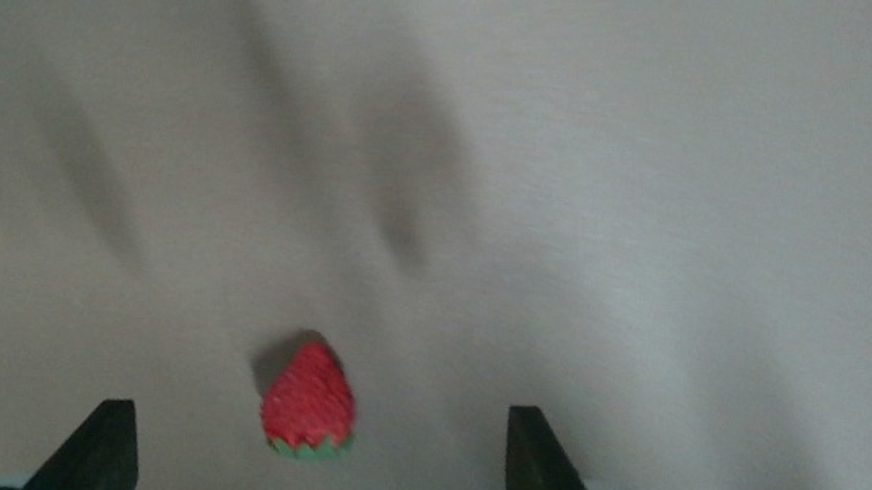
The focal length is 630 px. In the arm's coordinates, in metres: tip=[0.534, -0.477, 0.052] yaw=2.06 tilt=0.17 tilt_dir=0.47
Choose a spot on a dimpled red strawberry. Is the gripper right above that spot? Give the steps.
Dimpled red strawberry: pixel (309, 406)
Going straight down, the gripper lands at: (332, 353)
Offset right in the picture: about -0.007 m
Offset up in the picture: about -0.010 m
Picture right, in the arm's axes = (cos(yaw), sin(yaw)) = (cos(2.06), sin(2.06)) = (-0.470, 0.883)
Picture up, in the arm's axes = (-sin(yaw), cos(yaw)) = (-0.883, -0.470)
Move = offset right * picture right + offset up * picture up = -0.007 * (-0.470, 0.883) + (-0.010) * (-0.883, -0.470) = (0.012, -0.001) m
Goal = tip + move = (0.534, -0.477) + (0.012, -0.001) = (0.546, -0.478) m
Distance to move = sqrt(0.012^2 + (-0.001)^2) = 0.012 m
Lined up (within 0.02 m)? 0.012 < 0.02, so yes
